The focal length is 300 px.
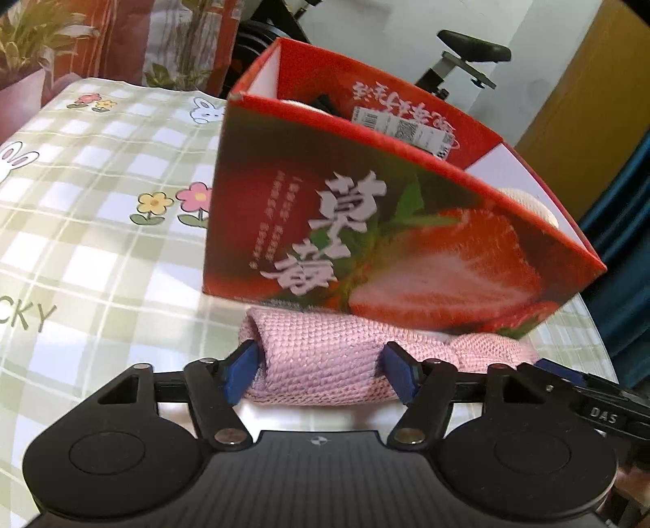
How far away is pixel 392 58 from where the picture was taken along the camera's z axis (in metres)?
0.96

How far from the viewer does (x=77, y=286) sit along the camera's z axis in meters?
0.15

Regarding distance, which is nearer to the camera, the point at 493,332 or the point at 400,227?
the point at 400,227

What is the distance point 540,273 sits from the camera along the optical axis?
0.577ft

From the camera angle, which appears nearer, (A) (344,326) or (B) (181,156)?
(A) (344,326)

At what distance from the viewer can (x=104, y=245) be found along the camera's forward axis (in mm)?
175

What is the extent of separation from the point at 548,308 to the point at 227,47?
0.98 m

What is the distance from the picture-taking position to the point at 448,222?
0.465ft

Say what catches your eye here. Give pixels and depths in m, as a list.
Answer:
- red strawberry box (365,227): 0.144 m
- cloth (325,358): 0.139 m
- checked tablecloth (101,227): 0.182 m

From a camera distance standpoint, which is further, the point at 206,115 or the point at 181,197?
the point at 206,115

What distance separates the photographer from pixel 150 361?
0.15 m

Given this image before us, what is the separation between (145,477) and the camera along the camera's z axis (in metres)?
0.04

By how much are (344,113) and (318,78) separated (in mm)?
51

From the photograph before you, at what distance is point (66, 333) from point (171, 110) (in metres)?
0.31

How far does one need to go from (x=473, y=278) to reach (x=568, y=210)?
2.607 ft

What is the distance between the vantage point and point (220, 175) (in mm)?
119

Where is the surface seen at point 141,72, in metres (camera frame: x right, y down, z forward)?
(-0.384, -0.437, 0.457)

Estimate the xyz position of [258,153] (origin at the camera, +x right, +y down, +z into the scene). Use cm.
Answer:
(-2.5, -4.9, 11.3)
